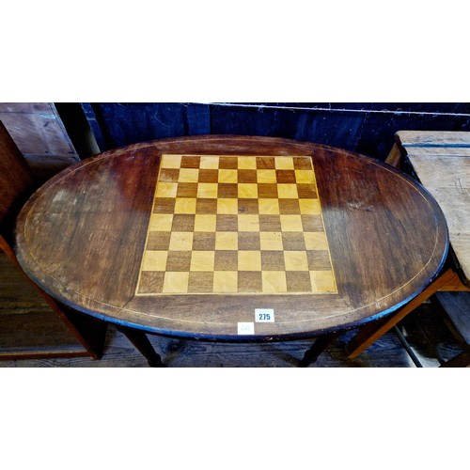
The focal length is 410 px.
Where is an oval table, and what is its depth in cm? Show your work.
Pixel: (230, 241)
Edges: (20, 237), (445, 241)
Span in the image = sqrt((445 - 20)^2 + (241 - 237)^2) = 425 px
Actual span: about 81.8 cm
Depth = focal length * actual span / span in the image = 410 * 81.8 / 425 = 78.9 cm
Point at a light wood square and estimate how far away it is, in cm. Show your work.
Pixel: (322, 281)
Edges: (310, 274), (336, 288)
Span in the image = sqrt((336 - 310)^2 + (288 - 274)^2) = 30 px
Actual span: about 5.1 cm
Depth = focal length * actual span / span in the image = 410 * 5.1 / 30 = 69.7 cm
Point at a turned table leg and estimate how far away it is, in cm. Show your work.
Pixel: (142, 345)
Edges: (119, 325), (162, 367)
Span in the image = sqrt((162 - 119)^2 + (367 - 325)^2) = 60 px
Actual span: about 13.2 cm
Depth = focal length * actual span / span in the image = 410 * 13.2 / 60 = 90.2 cm
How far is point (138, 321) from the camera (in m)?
0.69
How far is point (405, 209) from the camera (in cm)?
85.5
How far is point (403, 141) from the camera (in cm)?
104.2
